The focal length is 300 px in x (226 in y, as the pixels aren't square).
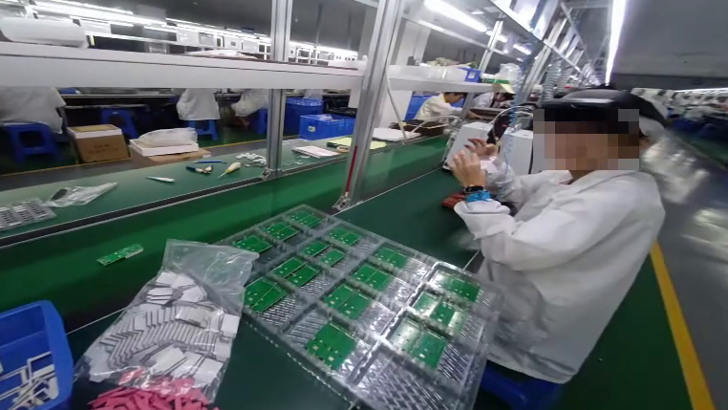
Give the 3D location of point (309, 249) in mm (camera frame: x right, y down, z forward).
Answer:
(-124, 130, 671)

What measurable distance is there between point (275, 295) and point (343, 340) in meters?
0.145

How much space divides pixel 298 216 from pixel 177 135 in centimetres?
188.4

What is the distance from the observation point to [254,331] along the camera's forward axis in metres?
0.478

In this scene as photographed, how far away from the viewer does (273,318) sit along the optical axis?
50.0 centimetres

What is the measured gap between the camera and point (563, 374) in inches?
40.60

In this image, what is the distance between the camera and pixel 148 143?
1.940 meters

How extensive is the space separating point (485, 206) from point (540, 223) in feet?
0.373

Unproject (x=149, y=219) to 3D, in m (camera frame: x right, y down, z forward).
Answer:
(-0.544, 0.055, 0.685)

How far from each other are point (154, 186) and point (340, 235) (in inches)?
26.47

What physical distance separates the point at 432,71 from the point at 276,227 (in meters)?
0.832

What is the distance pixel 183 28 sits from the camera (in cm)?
346.1

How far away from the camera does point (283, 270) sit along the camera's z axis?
23.69 inches

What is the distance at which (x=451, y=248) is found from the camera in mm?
1026

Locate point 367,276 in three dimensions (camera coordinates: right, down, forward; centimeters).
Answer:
(0.1, 18.8, 63.8)

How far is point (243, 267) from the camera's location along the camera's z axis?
52.3cm

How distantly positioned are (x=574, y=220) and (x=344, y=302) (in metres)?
0.520

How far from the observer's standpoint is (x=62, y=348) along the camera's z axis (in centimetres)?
33.1
